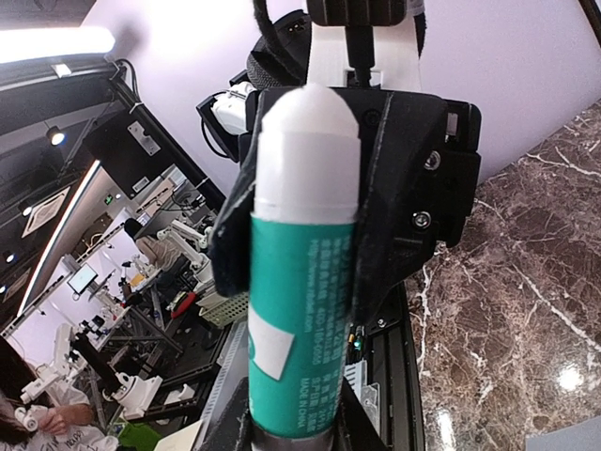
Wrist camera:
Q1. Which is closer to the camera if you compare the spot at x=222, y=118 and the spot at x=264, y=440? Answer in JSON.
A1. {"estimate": "spot at x=264, y=440"}

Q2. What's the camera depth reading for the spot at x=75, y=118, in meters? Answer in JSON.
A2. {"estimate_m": 3.242}

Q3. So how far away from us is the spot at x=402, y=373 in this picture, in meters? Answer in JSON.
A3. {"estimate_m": 0.392}

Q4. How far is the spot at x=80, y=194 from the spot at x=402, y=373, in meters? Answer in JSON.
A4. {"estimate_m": 5.218}

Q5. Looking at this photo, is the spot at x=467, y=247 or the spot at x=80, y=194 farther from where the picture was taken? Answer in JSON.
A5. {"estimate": "spot at x=80, y=194"}

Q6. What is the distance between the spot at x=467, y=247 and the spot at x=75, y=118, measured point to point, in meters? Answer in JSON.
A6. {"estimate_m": 4.290}

